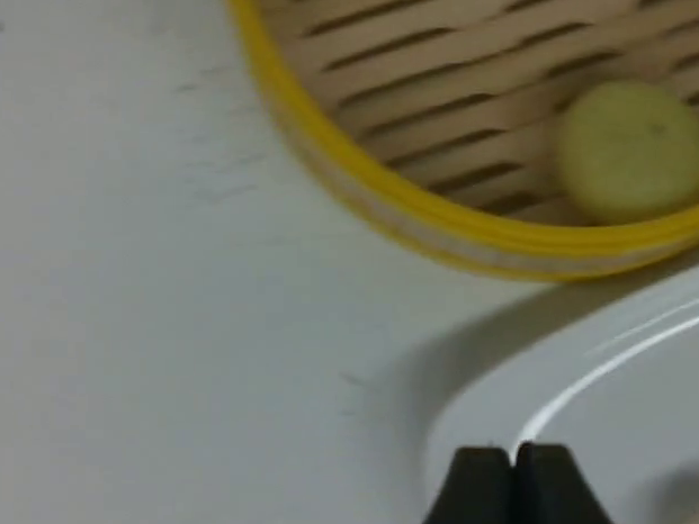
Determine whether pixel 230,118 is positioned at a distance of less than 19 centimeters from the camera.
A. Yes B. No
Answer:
B
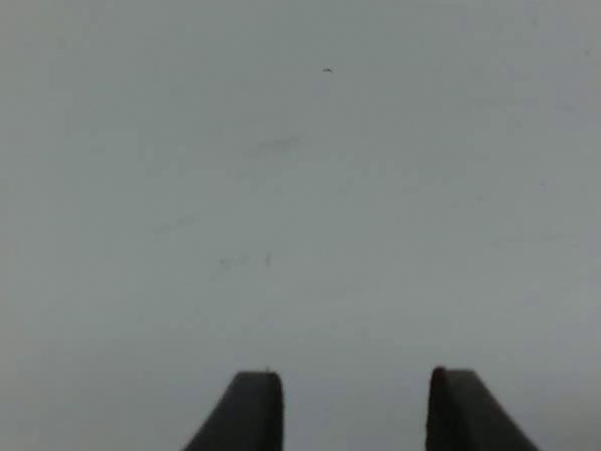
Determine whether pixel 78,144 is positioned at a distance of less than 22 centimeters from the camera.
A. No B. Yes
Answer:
A
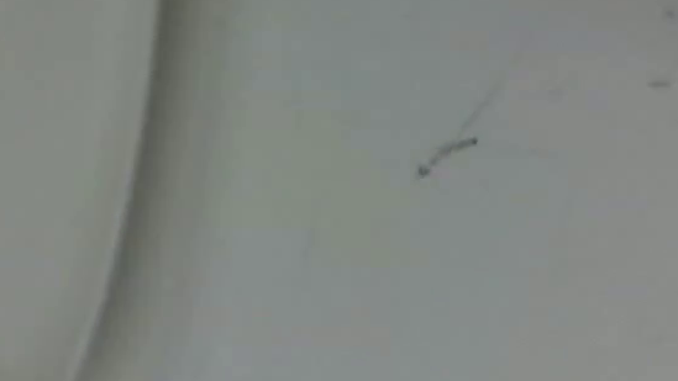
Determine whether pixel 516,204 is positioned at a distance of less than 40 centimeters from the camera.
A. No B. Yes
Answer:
B
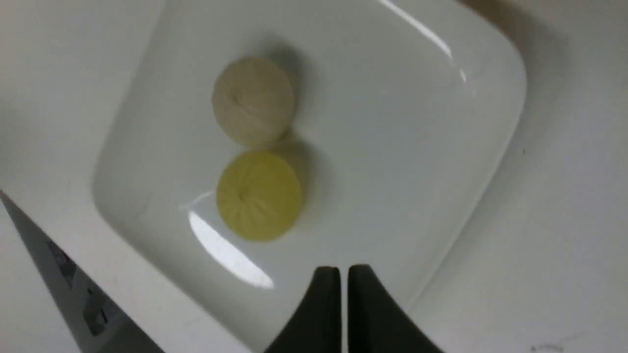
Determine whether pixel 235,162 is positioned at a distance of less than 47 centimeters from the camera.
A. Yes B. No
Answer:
A
